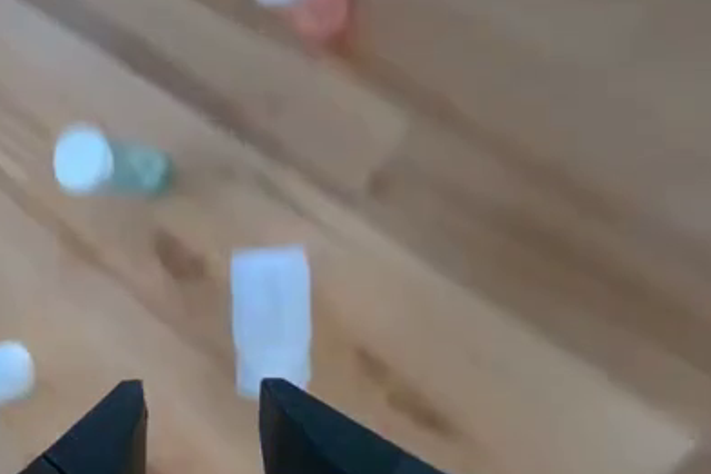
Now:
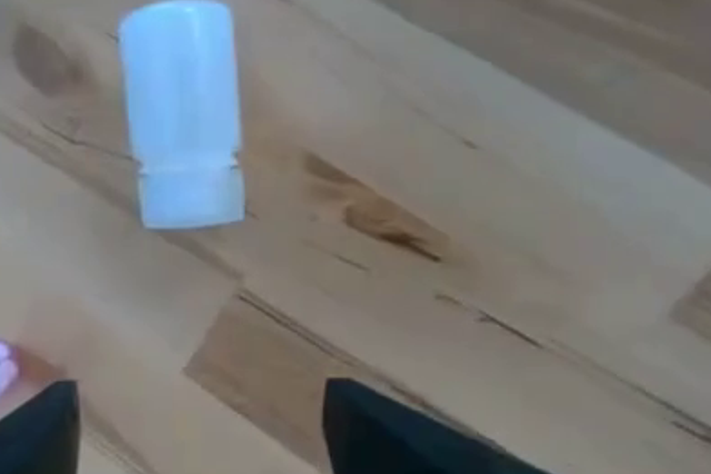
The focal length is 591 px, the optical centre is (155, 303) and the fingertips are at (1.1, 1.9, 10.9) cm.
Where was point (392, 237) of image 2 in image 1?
[423, 418]
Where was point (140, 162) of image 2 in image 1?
[240, 352]
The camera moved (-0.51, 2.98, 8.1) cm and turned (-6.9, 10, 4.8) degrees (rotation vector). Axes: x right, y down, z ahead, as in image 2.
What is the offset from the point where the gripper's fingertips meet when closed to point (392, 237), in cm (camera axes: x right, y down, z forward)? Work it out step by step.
Match in image 1: (423, 418)
Lens distortion: small
With the camera's turn undone = (423, 418) rotated by (6.9, -10, -4.8) degrees = (309, 324)
Disparity in y = 324 - 237 = 87 px
Pixels from centre = 324 - 303 = 21 px
Depth = (focal length * move down - pixels from centre * move ahead) / disparity = (591 * 2.98 - 21 * 8.1) / 87 = (1761.18 - 170.1) / 87 = 1591.08 / 87 = 18.3 cm
Right of the camera = (x - centre x) * depth / focal length = (392 - 155) * 18.3 / 591 = 7.3 cm
Down from the camera = (y - centre y) * depth / focal length = (237 - 303) * 18.3 / 591 = -2.0 cm
Offset = (right, down, depth) - fingertips = (7.3, -2.0, 18.3) - (1.1, 1.9, 10.9) = (6.2, -3.9, 7.4) cm
Would the fingertips close on that exact spot? no
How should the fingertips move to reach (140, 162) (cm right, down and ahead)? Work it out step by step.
Match in image 1: (240, 352)
Lens distortion: small
With the camera's turn undone = (240, 352) rotated by (6.9, -10, -4.8) degrees = (137, 278)
Disparity in y = 278 - 162 = 116 px
Pixels from centre = 278 - 303 = -25 px
Depth = (focal length * move down - pixels from centre * move ahead) / disparity = (591 * 2.98 - (-25) * 8.1) / 116 = (1761.18 - (-202.5)) / 116 = 1963.68 / 116 = 16.9 cm
Right of the camera = (x - centre x) * depth / focal length = (140 - 155) * 16.9 / 591 = -0.4 cm
Down from the camera = (y - centre y) * depth / focal length = (162 - 303) * 16.9 / 591 = -4.0 cm
Offset = (right, down, depth) - fingertips = (-0.4, -4.0, 16.9) - (1.1, 1.9, 10.9) = (-1.5, -5.9, 6.0) cm
Would the fingertips close on that exact spot? no
